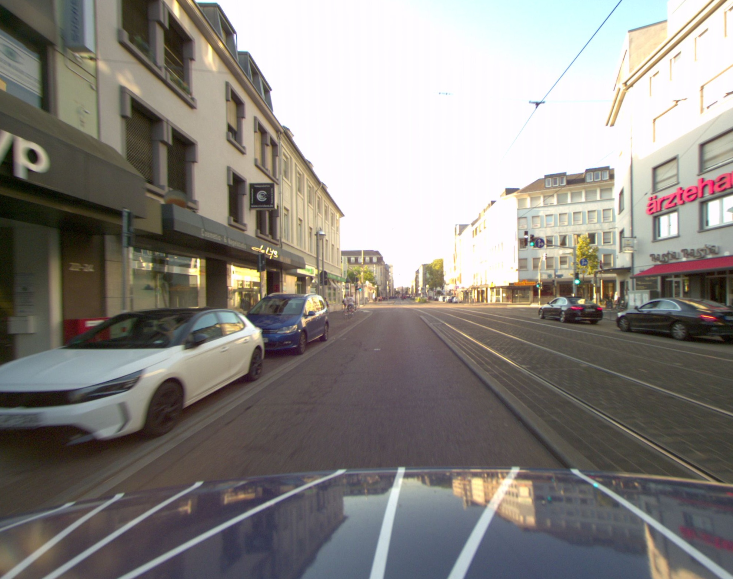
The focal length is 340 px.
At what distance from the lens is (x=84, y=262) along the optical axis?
816 cm

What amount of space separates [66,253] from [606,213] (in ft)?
175

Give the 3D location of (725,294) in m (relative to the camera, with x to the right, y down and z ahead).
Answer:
(19.99, 0.24, 16.65)

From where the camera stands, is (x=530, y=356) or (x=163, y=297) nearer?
(x=530, y=356)

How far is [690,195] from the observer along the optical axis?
669 inches

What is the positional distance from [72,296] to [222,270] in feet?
20.2

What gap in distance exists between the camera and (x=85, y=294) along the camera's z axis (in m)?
8.15

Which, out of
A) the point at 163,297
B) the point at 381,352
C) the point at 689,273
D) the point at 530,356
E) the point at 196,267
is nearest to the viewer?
the point at 530,356

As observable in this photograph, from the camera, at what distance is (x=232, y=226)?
47.0ft

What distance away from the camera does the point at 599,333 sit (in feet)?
43.1

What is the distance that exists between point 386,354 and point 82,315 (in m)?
7.07

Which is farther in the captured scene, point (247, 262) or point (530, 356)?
point (247, 262)

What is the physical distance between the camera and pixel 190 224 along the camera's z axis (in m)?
9.39

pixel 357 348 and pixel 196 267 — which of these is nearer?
pixel 357 348

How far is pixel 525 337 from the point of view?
11.7 metres

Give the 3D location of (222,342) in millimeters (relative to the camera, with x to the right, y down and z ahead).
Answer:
(-2261, 848, 5648)

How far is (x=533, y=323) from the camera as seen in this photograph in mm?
17190

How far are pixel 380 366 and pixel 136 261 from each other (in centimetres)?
751

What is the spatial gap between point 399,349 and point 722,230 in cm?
1817

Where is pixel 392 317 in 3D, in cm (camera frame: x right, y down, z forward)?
(206, 210, 2507)

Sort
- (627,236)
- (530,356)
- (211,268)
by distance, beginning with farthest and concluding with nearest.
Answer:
(627,236), (211,268), (530,356)

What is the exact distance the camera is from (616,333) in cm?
1285

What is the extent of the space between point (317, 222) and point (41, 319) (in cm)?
2242
